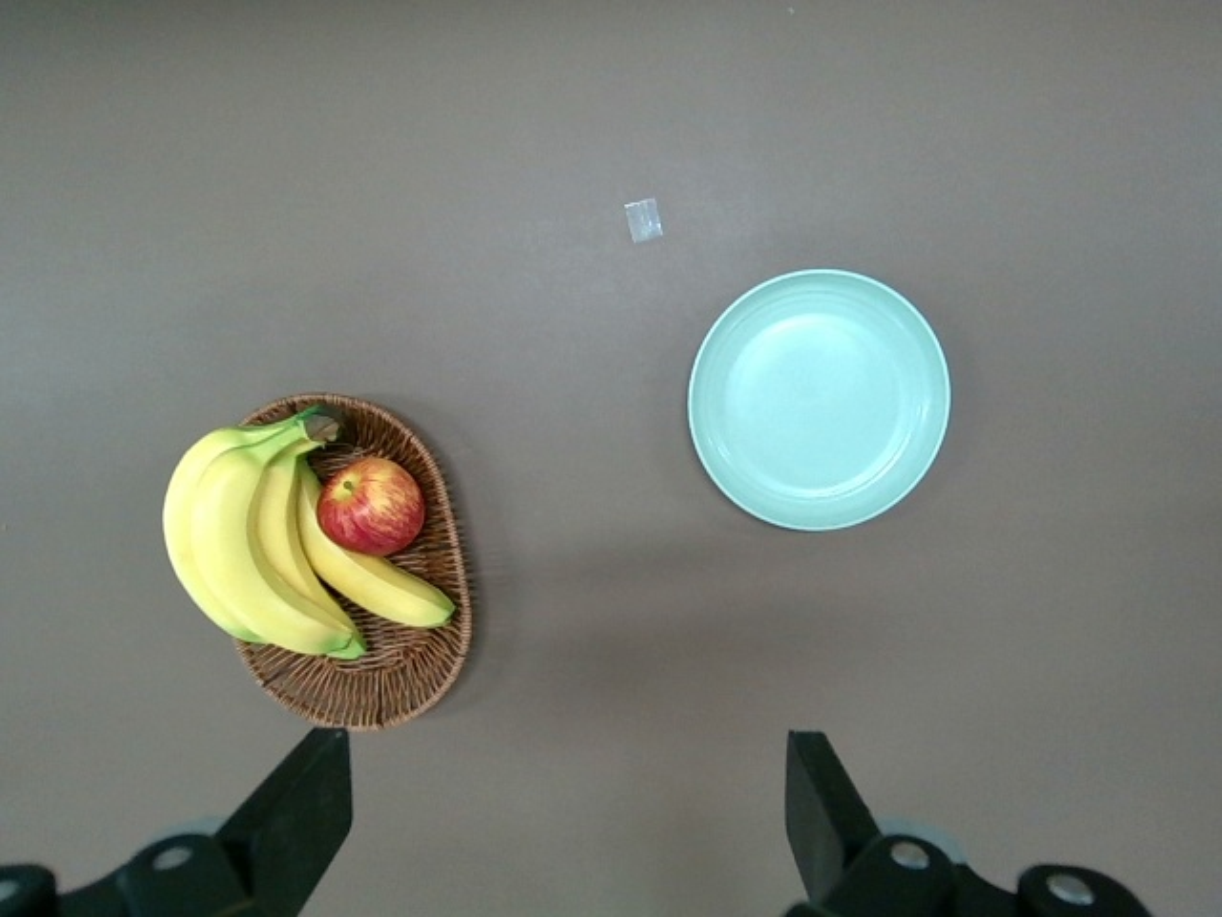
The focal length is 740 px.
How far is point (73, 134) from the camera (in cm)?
58.6
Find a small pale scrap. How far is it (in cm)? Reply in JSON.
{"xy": [642, 214], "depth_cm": 57.0}
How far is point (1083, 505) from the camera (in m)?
0.579
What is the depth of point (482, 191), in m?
0.574
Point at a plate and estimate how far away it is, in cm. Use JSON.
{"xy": [821, 381], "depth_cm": 57.4}
